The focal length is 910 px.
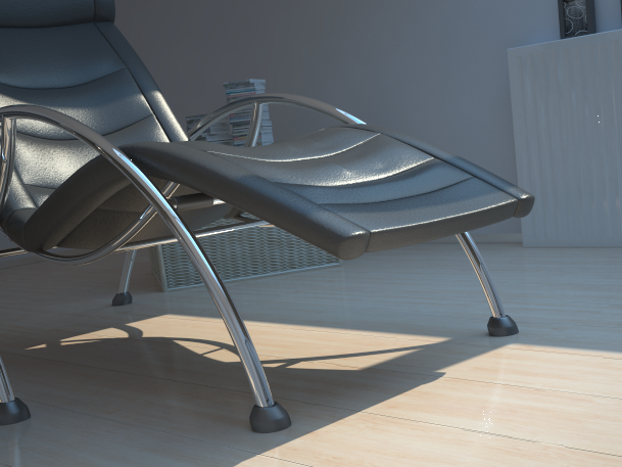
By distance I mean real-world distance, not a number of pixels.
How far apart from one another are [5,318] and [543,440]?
2527mm

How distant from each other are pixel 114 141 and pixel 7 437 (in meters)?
1.17

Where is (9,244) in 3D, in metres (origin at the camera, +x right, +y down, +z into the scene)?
(-1.73, 0.07, 5.42)

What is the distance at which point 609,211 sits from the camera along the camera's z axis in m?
3.37

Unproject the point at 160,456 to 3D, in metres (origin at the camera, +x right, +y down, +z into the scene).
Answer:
(-0.26, 0.39, 1.59)

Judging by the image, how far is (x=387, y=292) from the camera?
299 centimetres

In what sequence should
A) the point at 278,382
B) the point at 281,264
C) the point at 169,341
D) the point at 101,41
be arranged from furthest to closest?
the point at 281,264
the point at 101,41
the point at 169,341
the point at 278,382

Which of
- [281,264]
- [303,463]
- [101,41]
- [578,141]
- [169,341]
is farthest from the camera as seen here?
[281,264]

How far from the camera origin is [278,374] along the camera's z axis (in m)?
2.07

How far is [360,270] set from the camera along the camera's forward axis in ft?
11.8

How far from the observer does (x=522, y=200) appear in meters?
1.95

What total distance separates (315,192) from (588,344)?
731 mm

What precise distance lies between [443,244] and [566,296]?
155 centimetres

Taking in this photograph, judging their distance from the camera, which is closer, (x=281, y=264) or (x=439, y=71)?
(x=281, y=264)

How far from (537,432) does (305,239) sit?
0.53 meters

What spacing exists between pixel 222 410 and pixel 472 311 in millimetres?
937

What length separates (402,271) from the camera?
11.2ft

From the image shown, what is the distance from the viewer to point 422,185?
195 cm

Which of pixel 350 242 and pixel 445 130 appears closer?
pixel 350 242

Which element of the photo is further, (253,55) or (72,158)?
(253,55)

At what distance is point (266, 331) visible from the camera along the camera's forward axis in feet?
8.49

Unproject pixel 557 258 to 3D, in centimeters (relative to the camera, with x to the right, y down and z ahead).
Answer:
(91, 9, 329)

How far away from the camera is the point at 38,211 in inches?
88.8
